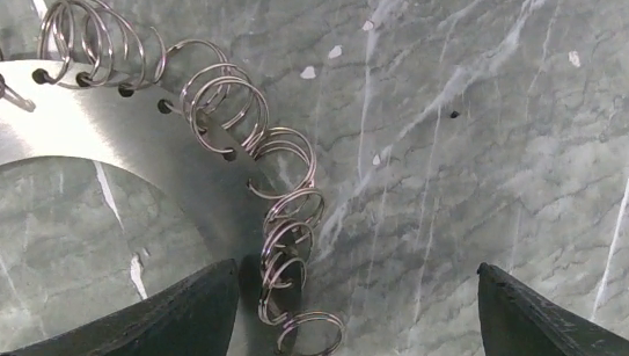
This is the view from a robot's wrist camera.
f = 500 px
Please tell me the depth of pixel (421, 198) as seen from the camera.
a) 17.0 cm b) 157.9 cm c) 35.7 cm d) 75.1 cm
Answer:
a
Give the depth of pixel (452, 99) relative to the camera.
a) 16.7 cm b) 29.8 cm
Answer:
a
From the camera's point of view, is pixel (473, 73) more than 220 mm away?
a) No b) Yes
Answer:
a
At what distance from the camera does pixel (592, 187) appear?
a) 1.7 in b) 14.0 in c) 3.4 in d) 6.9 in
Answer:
d
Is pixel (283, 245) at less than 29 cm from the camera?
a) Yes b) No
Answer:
a
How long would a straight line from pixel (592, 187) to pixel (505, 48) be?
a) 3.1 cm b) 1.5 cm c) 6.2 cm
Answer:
c
